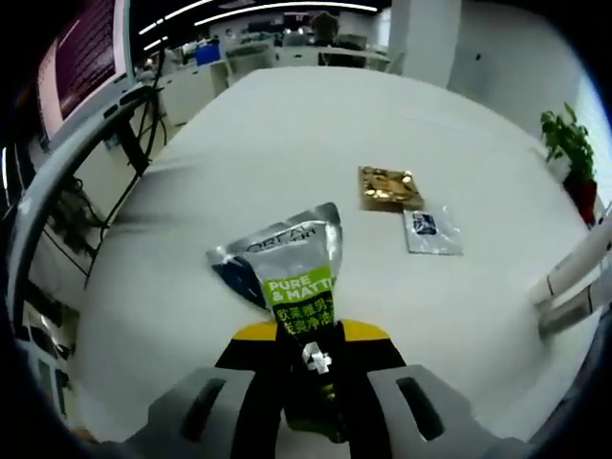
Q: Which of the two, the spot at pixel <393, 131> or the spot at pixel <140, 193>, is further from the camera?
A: the spot at pixel <393, 131>
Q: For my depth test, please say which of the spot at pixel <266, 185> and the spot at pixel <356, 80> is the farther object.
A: the spot at pixel <356, 80>
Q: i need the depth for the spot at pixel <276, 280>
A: 117 millimetres
